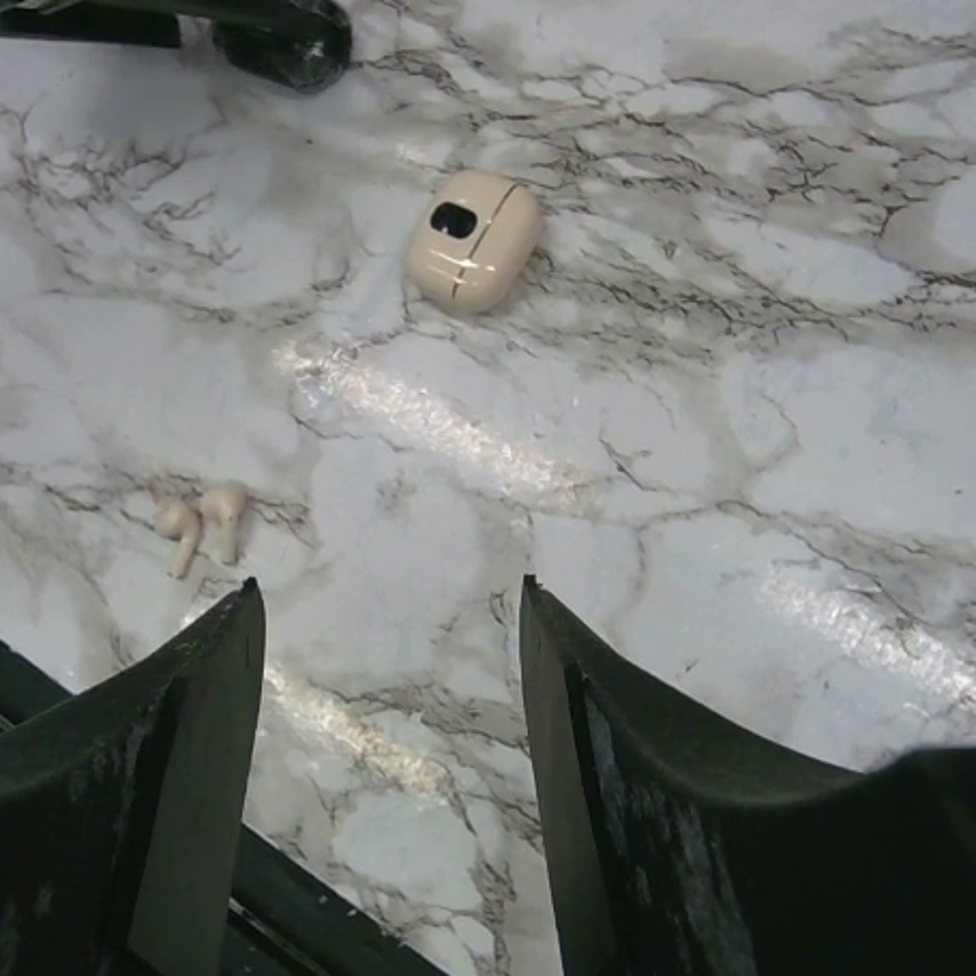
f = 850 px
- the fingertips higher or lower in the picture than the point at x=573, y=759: higher
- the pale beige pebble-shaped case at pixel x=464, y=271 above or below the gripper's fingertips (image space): above
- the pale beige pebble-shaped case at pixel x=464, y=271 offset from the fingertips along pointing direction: 7 inches
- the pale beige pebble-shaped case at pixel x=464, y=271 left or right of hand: right
